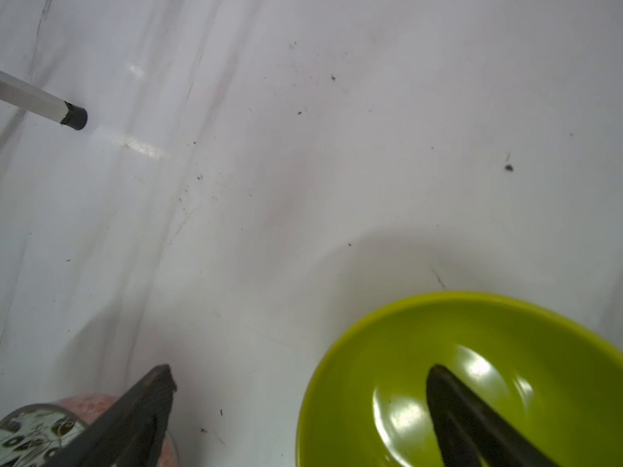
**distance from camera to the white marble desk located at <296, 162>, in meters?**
0.157 m

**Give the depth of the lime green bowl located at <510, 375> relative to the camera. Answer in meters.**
0.131 m

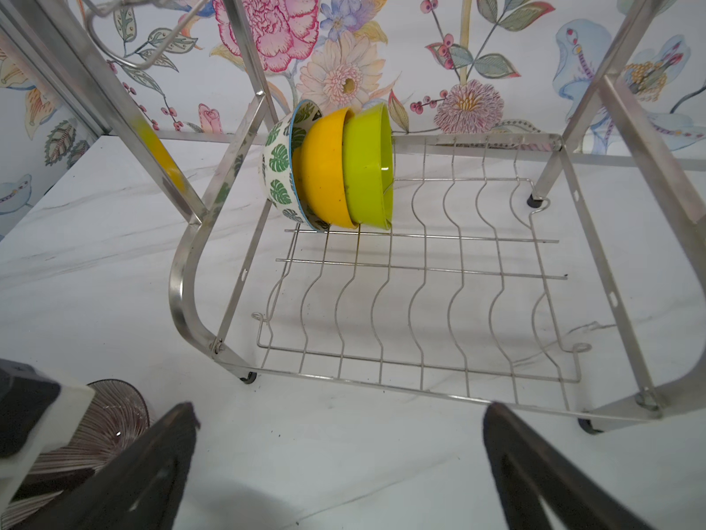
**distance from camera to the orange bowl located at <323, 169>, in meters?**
0.247 m

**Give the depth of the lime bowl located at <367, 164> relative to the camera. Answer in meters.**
0.243 m

